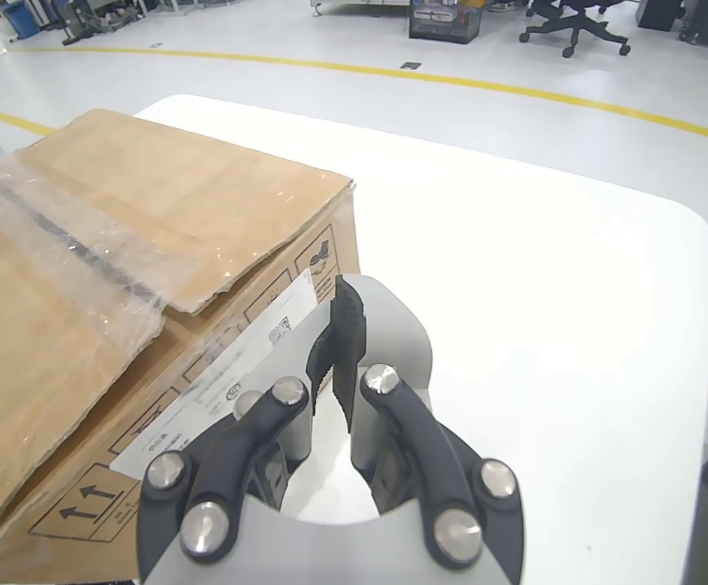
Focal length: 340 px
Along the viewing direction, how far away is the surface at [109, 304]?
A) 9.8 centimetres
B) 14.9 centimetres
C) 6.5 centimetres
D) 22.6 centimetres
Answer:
B) 14.9 centimetres
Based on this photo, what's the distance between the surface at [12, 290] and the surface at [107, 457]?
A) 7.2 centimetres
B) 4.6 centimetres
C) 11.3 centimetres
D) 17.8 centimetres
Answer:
C) 11.3 centimetres
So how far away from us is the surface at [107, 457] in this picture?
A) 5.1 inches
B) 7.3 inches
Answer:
A) 5.1 inches
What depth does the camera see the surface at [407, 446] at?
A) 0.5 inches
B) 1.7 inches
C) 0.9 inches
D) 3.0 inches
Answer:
D) 3.0 inches
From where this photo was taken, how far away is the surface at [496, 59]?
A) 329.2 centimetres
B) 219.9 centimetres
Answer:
B) 219.9 centimetres
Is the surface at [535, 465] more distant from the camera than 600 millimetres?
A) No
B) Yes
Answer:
A) No
